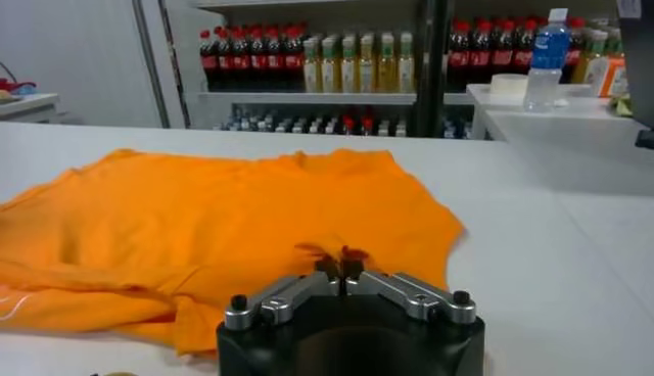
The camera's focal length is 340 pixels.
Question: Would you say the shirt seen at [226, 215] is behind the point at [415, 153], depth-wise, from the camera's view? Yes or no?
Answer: No

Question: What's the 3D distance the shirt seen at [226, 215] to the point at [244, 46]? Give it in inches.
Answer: roughly 43.5 inches

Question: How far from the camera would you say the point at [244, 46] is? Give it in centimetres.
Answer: I'd estimate 130.1 centimetres.

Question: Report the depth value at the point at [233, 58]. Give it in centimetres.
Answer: Looks like 131.9 centimetres.

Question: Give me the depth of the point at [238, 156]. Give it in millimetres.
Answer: 554 millimetres, roughly.

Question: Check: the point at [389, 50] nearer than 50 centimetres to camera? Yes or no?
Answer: No

